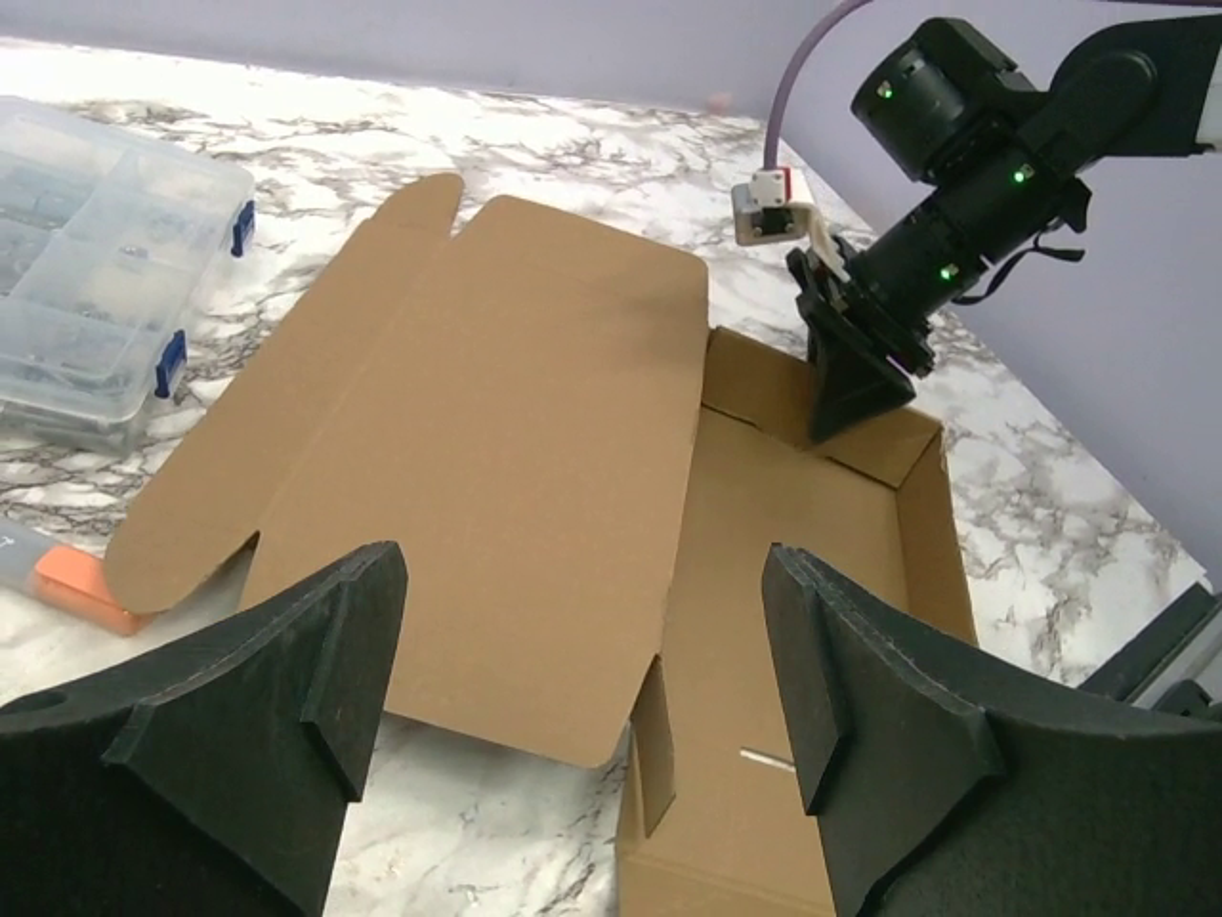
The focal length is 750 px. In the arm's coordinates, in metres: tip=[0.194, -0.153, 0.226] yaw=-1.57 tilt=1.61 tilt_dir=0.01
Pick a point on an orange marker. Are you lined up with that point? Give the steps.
Orange marker: at (58, 574)
Going straight down, the gripper lands at: (407, 853)
Gap right in the image ≈ -0.160 m
Gap up in the image ≈ 0.086 m
Image right, in the arm's axes = (cos(yaw), sin(yaw)) = (cos(-1.57), sin(-1.57)) = (0.001, -1.000)
Image up, in the arm's axes = (-sin(yaw), cos(yaw)) = (1.000, 0.001)
Move = gap right × image right + gap up × image up = -0.160 × (0.001, -1.000) + 0.086 × (1.000, 0.001) = (0.086, 0.160) m
Goal = tip + move = (0.194, -0.153) + (0.086, 0.160) = (0.280, 0.007) m
Length of the move = √(0.086² + 0.160²) = 0.182 m
Lined up (within 0.02 m)? 0.182 ≥ 0.02, so no
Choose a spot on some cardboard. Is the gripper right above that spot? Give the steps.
Cardboard: at (583, 463)
Going straight down, the gripper lands at: (407, 853)
Gap right in the image ≈ 0.049 m
Gap up in the image ≈ 0.177 m
Image right, in the arm's axes = (cos(yaw), sin(yaw)) = (cos(-1.57), sin(-1.57)) = (0.001, -1.000)
Image up, in the arm's axes = (-sin(yaw), cos(yaw)) = (1.000, 0.001)
Move = gap right × image right + gap up × image up = 0.049 × (0.001, -1.000) + 0.177 × (1.000, 0.001) = (0.177, -0.049) m
Goal = tip + move = (0.194, -0.153) + (0.177, -0.049) = (0.371, -0.202) m
Length of the move = √(0.177² + (-0.049)²) = 0.184 m
Lined up (within 0.02 m)? 0.184 ≥ 0.02, so no
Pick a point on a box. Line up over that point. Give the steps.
Box: at (121, 224)
Going straight down, the gripper lands at: (407, 853)
Gap right in the image ≈ -0.207 m
Gap up in the image ≈ 0.271 m
Image right, in the arm's axes = (cos(yaw), sin(yaw)) = (cos(-1.57), sin(-1.57)) = (0.001, -1.000)
Image up, in the arm's axes = (-sin(yaw), cos(yaw)) = (1.000, 0.001)
Move = gap right × image right + gap up × image up = -0.207 × (0.001, -1.000) + 0.271 × (1.000, 0.001) = (0.271, 0.207) m
Goal = tip + move = (0.194, -0.153) + (0.271, 0.207) = (0.465, 0.054) m
Length of the move = √(0.271² + 0.207²) = 0.341 m
Lined up to begin with (within 0.02 m)? 0.341 ≥ 0.02, so no
